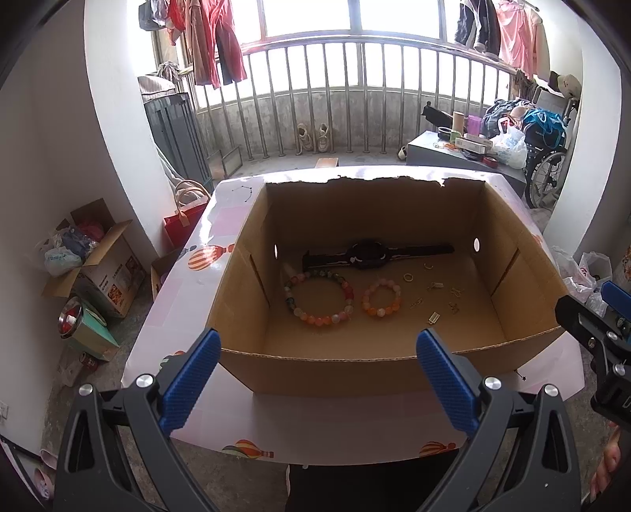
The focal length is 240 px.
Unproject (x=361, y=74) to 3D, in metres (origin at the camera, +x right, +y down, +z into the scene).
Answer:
(0.360, -1.503, 1.447)

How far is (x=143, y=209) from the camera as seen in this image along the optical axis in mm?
876

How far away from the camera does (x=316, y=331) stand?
0.875 ft

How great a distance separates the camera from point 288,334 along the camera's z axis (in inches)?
10.55

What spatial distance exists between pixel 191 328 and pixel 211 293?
0.197 feet

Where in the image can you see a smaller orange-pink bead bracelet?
(381, 297)

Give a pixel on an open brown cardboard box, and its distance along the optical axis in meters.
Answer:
[245, 311], 0.214 meters

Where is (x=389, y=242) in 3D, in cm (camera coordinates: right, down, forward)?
(10.8, -3.4, 34.2)

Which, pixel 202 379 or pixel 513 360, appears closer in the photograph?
pixel 202 379

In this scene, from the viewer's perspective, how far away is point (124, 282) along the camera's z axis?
0.91 meters

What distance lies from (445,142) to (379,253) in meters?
1.01

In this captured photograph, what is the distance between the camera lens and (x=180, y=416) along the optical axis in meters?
0.06

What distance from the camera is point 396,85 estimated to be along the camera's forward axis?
1.47m

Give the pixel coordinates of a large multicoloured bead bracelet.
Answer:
(318, 297)

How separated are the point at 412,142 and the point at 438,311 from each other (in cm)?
93.7

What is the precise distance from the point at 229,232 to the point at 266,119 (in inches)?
73.01

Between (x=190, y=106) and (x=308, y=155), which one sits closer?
(x=190, y=106)

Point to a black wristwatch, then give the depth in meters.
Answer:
(369, 254), 0.325 meters

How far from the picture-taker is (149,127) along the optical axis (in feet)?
2.65

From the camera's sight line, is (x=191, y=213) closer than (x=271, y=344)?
No

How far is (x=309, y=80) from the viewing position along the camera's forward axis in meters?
1.52
